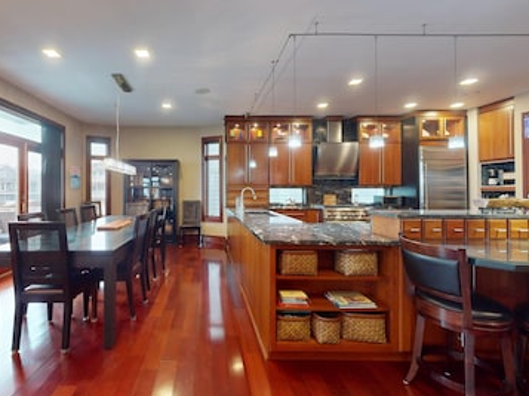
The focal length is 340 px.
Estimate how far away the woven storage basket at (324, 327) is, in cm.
234.2
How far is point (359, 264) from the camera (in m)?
2.377
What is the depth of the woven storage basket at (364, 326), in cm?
233.2
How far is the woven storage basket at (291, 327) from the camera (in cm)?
236.7
